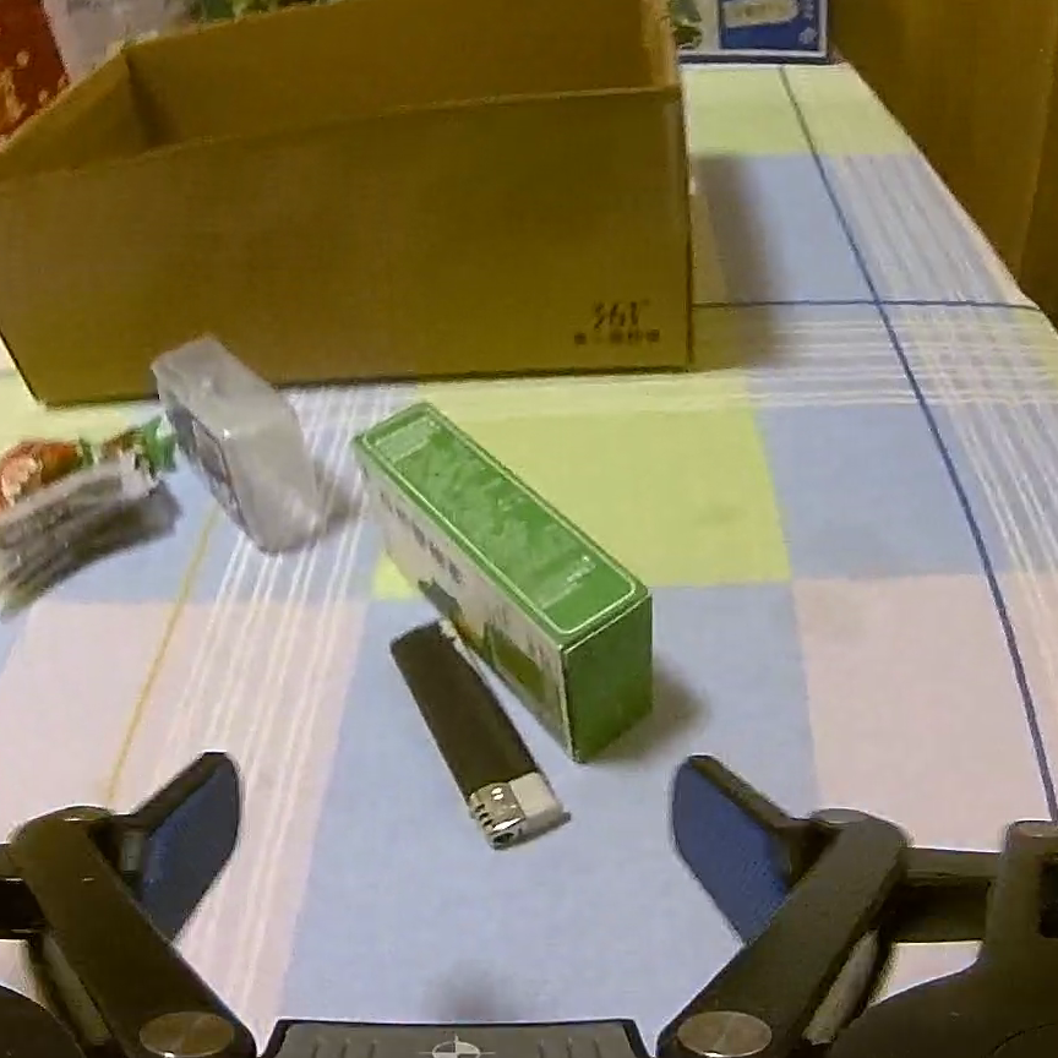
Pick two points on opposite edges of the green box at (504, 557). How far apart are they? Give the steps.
Real size ≈ 12.8 cm
Edge pixels: (382, 422), (646, 714)
Apparent size = √((646 − 382)² + (714 − 422)²) = 394 px
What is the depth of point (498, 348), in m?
0.397
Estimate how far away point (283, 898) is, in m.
0.255
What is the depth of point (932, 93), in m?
0.721
